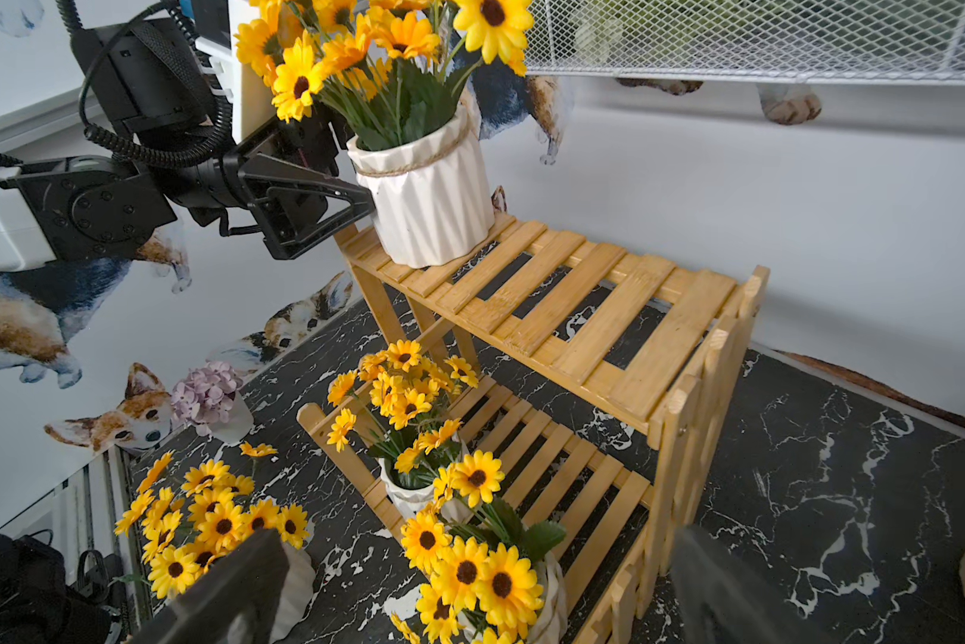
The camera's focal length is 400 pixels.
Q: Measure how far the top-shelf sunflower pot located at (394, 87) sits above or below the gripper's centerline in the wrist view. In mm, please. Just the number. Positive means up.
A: 96
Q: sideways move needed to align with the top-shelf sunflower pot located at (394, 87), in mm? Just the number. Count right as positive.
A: -51
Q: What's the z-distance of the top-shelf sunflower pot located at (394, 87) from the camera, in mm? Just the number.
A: 231
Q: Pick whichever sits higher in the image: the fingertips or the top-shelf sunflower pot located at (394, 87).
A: the top-shelf sunflower pot located at (394, 87)
